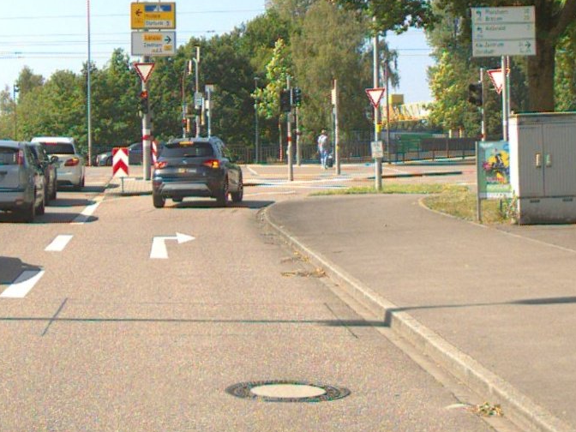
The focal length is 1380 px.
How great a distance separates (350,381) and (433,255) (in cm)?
811

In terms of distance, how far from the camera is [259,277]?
52.1 ft

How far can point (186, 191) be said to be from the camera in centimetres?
3107

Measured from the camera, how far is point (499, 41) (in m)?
22.4

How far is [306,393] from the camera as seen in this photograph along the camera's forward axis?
8688 mm

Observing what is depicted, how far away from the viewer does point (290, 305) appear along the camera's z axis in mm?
13194

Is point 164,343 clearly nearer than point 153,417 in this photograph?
No

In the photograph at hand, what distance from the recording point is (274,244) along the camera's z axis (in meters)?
20.8

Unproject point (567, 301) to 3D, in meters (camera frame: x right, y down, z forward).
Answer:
(2.40, 0.70, 12.24)

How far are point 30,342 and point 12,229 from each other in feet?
44.4

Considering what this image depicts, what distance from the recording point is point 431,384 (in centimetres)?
905

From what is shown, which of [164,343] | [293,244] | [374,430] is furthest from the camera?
[293,244]

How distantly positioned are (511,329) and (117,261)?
8293 mm

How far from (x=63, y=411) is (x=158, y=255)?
1073 centimetres

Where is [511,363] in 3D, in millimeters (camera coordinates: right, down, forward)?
(1452, 912, 9235)

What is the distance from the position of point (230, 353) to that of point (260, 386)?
119cm

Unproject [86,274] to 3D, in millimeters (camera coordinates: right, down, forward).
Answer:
(-2353, 651, 16074)

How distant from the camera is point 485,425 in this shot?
7.77 metres

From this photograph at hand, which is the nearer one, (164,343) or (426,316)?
(164,343)

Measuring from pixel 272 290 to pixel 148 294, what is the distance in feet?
4.43

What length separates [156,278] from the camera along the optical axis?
15.7 metres

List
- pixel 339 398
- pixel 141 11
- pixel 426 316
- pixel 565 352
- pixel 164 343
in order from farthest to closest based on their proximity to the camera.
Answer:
pixel 141 11 → pixel 426 316 → pixel 164 343 → pixel 565 352 → pixel 339 398

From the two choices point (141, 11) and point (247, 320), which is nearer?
point (247, 320)
